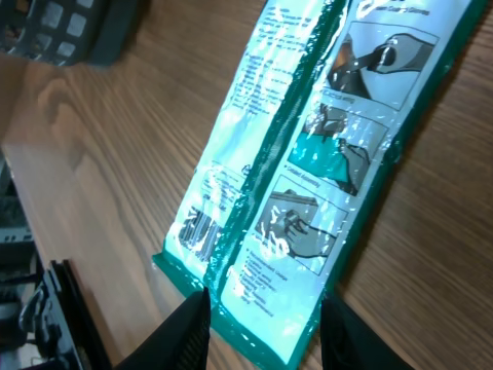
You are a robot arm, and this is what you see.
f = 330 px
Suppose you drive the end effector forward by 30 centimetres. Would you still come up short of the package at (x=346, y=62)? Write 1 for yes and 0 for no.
0
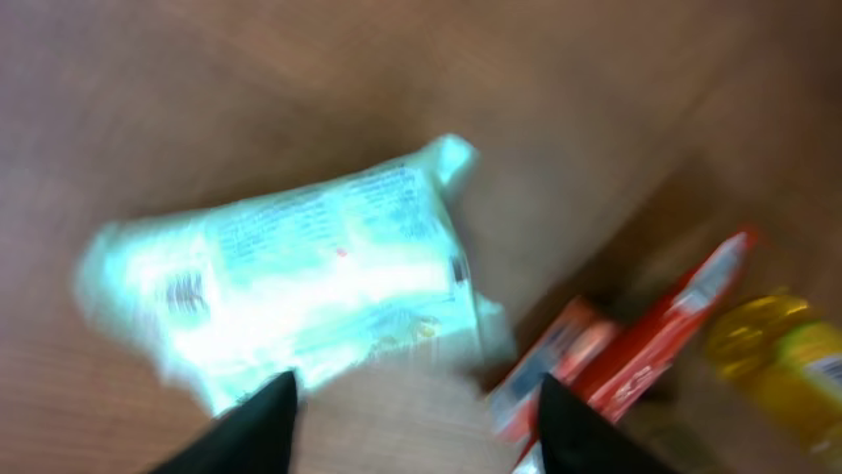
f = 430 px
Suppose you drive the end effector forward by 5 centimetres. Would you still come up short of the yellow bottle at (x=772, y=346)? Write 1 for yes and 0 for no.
1
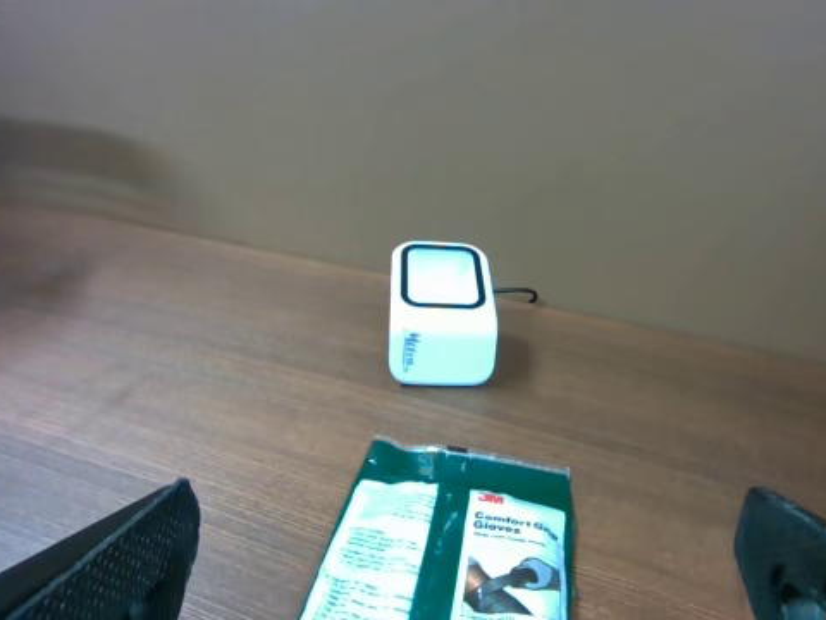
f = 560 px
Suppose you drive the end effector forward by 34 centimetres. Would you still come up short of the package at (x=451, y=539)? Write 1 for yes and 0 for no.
0
